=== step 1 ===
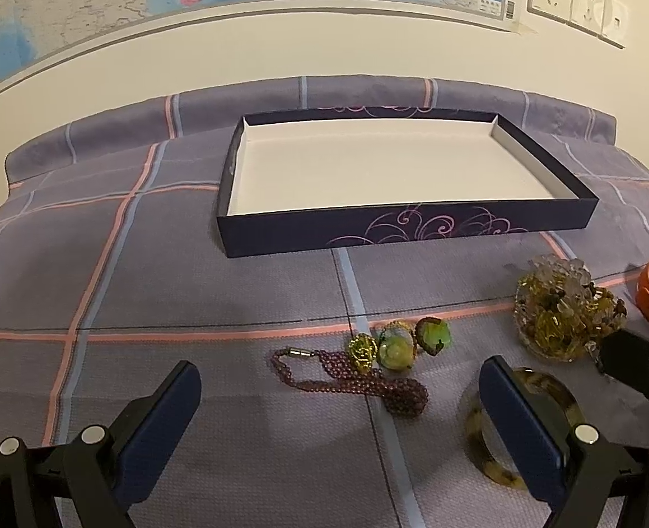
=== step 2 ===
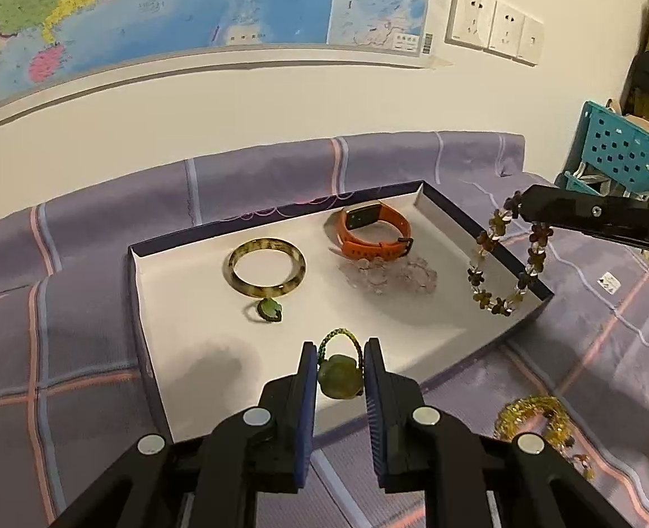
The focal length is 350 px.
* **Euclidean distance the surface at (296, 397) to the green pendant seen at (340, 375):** 3.3 centimeters.
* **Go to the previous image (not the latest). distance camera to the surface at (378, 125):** 34.7 centimeters.
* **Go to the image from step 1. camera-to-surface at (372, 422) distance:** 13.9 centimeters.
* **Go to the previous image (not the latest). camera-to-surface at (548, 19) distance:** 34.2 centimeters.
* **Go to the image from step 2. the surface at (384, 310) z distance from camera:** 25.6 centimeters.
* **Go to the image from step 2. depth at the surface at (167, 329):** 22.3 centimeters.
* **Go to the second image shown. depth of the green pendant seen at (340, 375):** 12.1 centimeters.
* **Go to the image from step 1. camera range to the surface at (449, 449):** 12.6 centimeters.
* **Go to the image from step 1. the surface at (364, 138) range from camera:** 34.0 centimeters.
